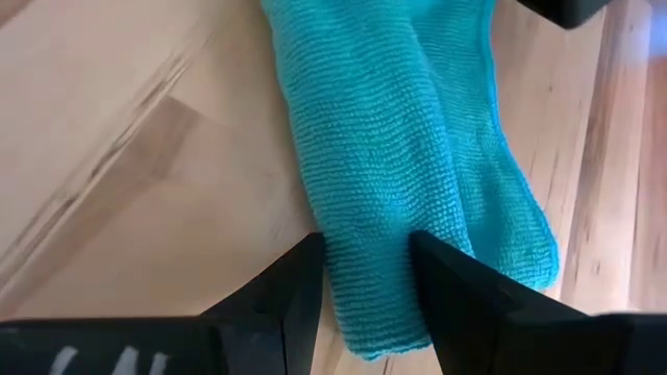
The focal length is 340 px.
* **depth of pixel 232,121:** 112 millimetres.
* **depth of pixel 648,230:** 186 millimetres.
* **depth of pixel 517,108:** 168 millimetres.
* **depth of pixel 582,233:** 165 millimetres.
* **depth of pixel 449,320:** 78 millimetres.
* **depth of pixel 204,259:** 100 millimetres.
